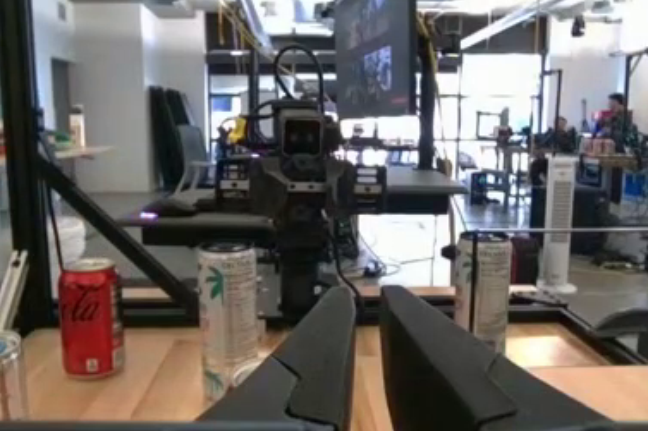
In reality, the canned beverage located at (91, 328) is 59 mm wide.
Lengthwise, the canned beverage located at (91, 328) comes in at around 127 mm.
